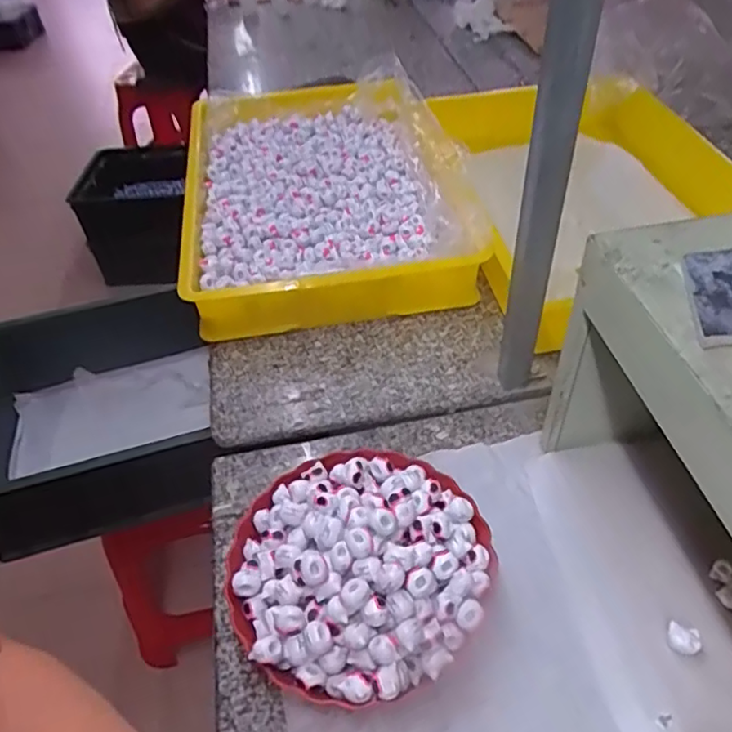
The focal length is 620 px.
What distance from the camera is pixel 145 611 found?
3.774 ft

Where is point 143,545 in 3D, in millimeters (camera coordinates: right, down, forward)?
(-371, 299, 1024)

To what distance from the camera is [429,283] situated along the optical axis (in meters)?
0.807

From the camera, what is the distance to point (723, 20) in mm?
1345

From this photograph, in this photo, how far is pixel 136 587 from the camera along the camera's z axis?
110.5 cm

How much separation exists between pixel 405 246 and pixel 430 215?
0.181ft

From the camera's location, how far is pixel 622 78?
1134 mm

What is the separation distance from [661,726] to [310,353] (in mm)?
551

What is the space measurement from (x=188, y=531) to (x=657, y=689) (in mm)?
746

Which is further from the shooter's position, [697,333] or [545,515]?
[545,515]

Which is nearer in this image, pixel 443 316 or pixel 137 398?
pixel 443 316

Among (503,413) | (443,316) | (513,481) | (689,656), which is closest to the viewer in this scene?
(689,656)

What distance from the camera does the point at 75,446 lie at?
110.5 centimetres

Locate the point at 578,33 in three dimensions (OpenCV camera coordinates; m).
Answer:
(0.162, -0.253, 0.469)

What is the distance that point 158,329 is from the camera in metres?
1.129

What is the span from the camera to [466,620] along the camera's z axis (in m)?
0.535

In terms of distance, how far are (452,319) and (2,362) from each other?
0.798 metres

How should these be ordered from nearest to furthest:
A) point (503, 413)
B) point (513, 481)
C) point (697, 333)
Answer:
point (697, 333) < point (513, 481) < point (503, 413)

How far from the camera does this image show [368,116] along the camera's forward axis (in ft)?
3.914

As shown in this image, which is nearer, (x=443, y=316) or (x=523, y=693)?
(x=523, y=693)

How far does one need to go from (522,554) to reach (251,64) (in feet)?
5.810

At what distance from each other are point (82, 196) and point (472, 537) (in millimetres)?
2154

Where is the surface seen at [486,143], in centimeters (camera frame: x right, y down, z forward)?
(23.9, -44.2, 122.1)
